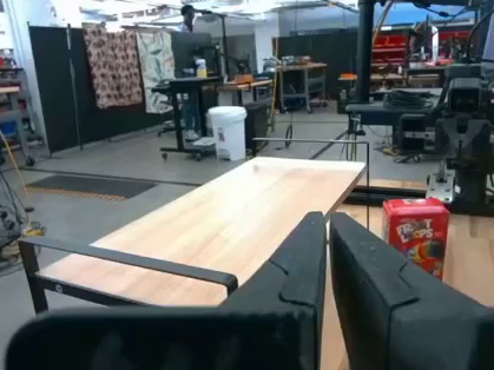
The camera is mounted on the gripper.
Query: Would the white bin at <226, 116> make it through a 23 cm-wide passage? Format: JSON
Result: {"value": false}
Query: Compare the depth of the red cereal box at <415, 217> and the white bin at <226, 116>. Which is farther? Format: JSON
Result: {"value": "white bin"}
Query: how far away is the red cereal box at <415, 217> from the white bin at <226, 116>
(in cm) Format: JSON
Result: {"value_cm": 393.7}
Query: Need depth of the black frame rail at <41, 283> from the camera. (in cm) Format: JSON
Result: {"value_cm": 32.8}
